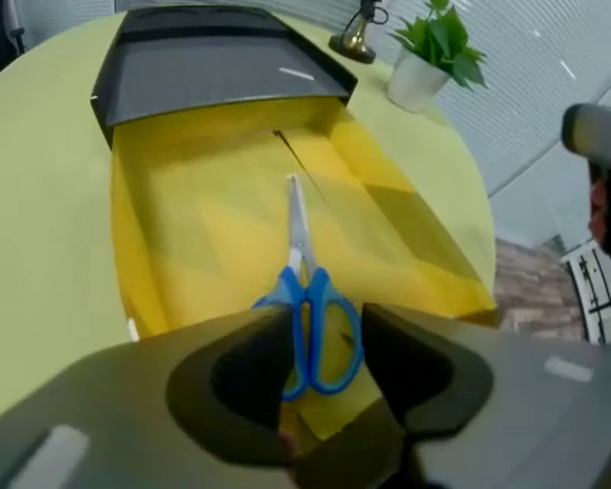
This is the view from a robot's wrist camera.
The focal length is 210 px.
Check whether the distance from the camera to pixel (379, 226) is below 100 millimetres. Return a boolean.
false

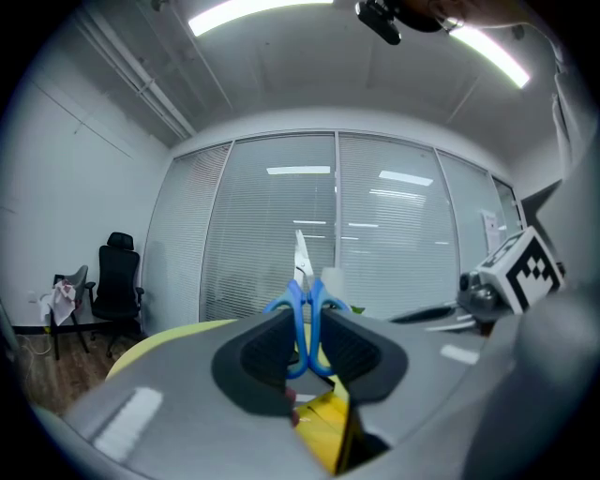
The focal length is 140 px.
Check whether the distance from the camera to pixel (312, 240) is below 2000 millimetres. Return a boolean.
true

